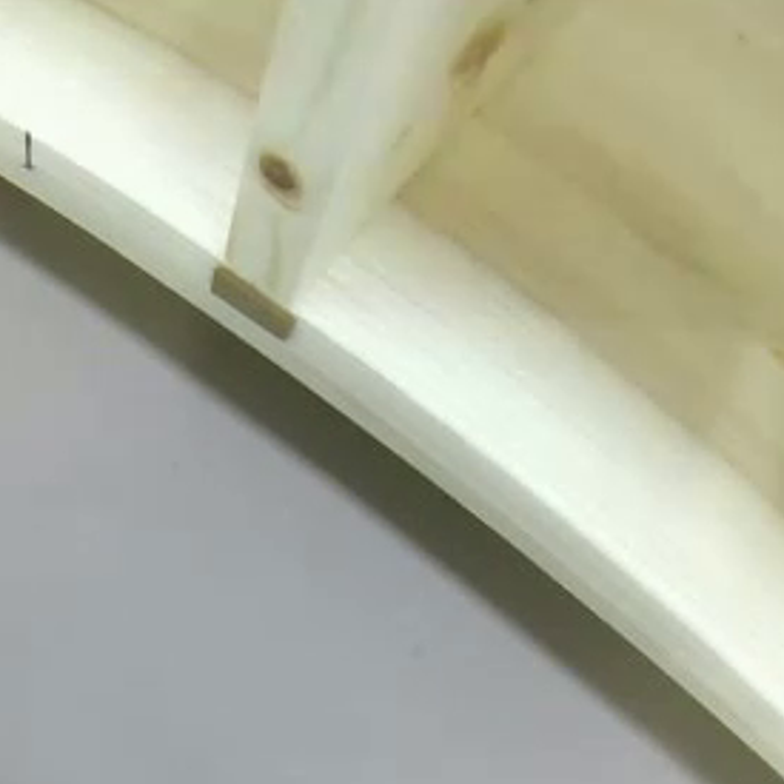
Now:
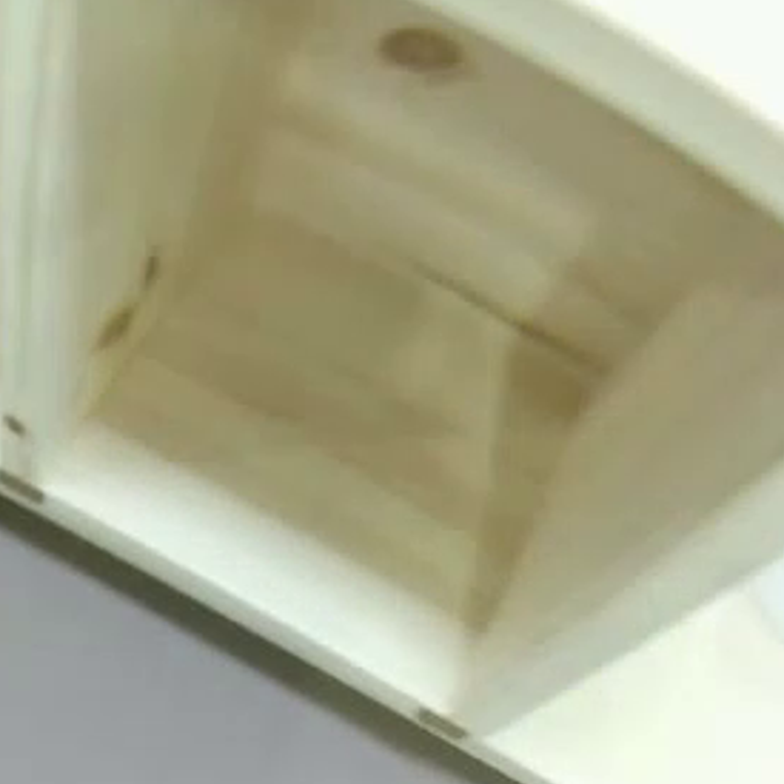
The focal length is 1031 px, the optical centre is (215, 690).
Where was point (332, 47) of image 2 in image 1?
out of view
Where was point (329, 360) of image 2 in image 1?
[762, 205]
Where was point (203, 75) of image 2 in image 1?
out of view
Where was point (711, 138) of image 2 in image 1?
out of view
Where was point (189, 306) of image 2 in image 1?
[555, 71]
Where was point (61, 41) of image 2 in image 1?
out of view
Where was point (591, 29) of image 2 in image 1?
out of view
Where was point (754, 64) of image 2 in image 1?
out of view
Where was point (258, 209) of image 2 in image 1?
out of view
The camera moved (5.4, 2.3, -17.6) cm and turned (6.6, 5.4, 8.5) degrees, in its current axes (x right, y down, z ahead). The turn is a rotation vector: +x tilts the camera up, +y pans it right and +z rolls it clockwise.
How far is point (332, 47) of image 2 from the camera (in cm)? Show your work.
Match in image 1: out of view, so can't triangulate
Depth ≈ 34.6 cm
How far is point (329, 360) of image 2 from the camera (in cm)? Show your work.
Match in image 1: (762, 205)
Lens distortion: too large to triangulate
Depth ≈ 42.5 cm
